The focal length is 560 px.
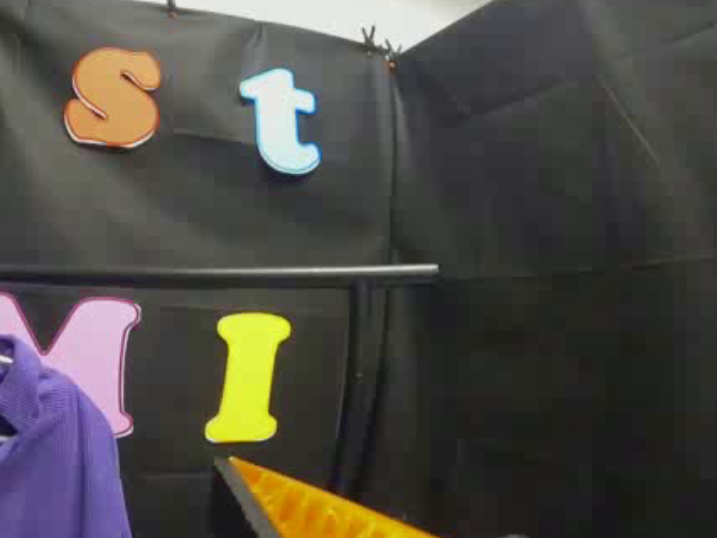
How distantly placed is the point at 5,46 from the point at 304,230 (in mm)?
796

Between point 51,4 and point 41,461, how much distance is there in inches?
41.56

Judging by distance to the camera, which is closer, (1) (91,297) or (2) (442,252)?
(1) (91,297)

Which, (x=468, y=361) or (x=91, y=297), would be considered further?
(x=468, y=361)

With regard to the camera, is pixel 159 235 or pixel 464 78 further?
pixel 464 78

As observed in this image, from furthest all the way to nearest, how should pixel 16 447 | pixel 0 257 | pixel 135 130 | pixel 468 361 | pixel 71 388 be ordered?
pixel 468 361 → pixel 135 130 → pixel 0 257 → pixel 71 388 → pixel 16 447

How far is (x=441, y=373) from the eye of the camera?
3.943 feet

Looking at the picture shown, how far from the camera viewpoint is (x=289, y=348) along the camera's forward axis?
45.63 inches

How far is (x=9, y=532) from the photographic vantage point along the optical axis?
1.331 feet

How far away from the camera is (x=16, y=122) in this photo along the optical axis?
0.84 m

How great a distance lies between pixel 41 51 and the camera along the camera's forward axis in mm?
880

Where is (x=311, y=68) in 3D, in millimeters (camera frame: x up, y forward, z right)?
(562, 1290, -85)

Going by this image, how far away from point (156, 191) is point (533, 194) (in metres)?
0.79

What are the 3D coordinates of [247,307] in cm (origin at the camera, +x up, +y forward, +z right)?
(-9.1, 110.3, -22.9)

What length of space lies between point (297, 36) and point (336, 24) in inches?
7.56

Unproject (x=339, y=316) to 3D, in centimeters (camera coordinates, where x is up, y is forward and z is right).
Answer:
(-12.0, 124.7, -4.0)

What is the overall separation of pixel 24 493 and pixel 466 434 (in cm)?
90.0

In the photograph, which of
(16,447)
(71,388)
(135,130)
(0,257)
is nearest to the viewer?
(16,447)

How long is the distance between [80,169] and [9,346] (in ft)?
2.00

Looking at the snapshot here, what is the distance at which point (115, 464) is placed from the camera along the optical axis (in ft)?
1.65

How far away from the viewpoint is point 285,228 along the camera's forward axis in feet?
3.87

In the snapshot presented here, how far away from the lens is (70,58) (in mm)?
915

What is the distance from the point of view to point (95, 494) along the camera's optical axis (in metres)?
0.47
